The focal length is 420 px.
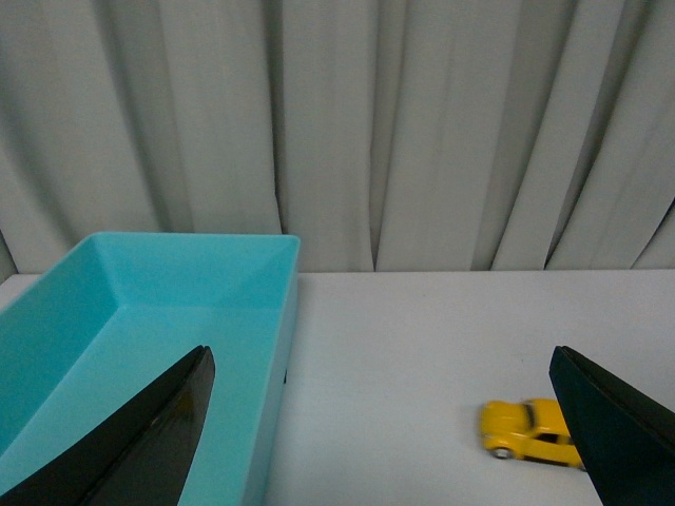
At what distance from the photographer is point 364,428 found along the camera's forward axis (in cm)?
37.5

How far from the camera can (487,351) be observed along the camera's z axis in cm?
45.8

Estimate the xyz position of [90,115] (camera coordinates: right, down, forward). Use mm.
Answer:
(-263, -153, 444)

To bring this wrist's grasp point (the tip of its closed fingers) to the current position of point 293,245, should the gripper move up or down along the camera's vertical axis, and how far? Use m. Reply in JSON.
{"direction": "up", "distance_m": 0.036}

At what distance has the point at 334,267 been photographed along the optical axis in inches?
22.77

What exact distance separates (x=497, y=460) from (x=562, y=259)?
33.5 centimetres

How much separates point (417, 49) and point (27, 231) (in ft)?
1.692

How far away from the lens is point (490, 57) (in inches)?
16.65

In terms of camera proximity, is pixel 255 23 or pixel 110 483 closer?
pixel 110 483

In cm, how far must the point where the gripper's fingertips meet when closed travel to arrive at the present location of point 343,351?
36.2

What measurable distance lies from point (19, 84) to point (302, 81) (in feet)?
0.997

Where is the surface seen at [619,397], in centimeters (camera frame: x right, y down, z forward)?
(5.4, 2.6, 7.9)

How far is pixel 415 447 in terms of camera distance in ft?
1.180

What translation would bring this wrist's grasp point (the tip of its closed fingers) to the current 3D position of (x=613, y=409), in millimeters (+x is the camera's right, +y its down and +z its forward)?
(44, 7, -22)

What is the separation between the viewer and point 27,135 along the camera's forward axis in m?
0.477

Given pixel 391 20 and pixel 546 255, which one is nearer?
pixel 391 20

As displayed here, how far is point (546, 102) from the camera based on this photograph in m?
0.461

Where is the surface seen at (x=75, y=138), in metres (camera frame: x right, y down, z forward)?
(-0.300, -0.138, 0.477)

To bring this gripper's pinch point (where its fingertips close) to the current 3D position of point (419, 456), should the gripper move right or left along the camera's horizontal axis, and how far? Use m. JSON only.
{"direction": "right", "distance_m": 0.060}

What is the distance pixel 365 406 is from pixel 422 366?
81 millimetres

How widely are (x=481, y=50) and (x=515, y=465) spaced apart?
15.25 inches

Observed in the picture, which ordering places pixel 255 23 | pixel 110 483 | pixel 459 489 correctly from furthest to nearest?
1. pixel 255 23
2. pixel 459 489
3. pixel 110 483

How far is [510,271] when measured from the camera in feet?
1.929

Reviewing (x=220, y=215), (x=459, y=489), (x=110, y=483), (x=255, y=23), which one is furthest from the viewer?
(x=220, y=215)

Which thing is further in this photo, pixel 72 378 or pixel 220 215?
pixel 220 215

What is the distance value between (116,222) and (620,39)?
1.989 ft

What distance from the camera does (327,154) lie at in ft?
1.585
